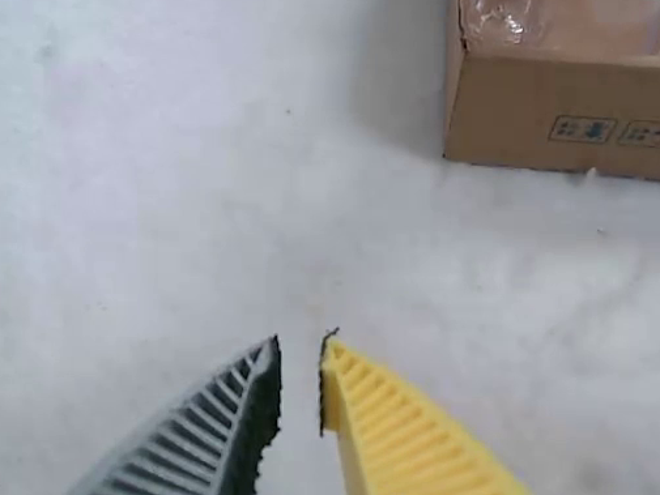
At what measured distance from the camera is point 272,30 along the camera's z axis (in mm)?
260

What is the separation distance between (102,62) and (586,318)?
218 mm

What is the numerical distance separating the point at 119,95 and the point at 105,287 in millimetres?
89

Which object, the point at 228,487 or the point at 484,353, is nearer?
the point at 228,487

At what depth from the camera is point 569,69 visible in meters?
0.17

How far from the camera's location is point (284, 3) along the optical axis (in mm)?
268

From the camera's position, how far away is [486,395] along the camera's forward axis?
176 mm

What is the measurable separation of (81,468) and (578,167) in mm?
190

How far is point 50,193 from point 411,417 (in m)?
0.18

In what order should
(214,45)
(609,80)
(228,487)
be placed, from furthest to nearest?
(214,45) → (609,80) → (228,487)

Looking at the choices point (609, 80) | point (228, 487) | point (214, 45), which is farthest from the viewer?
point (214, 45)

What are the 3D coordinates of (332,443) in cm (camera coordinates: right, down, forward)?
(0.1, 5.7, 17.3)

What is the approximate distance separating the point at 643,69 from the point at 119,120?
7.45 inches

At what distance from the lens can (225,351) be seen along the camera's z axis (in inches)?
7.41

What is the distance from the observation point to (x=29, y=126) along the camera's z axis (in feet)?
0.79

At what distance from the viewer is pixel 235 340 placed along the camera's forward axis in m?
0.19

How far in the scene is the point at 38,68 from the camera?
0.26 m

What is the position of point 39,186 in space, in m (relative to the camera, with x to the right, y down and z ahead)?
(-0.111, -0.023, 0.225)

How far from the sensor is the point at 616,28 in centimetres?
23.7

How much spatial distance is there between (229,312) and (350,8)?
0.498 feet

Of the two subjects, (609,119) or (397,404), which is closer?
(397,404)

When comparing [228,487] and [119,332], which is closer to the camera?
[228,487]

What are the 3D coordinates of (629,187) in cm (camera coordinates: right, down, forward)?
(10.6, -2.1, 20.9)
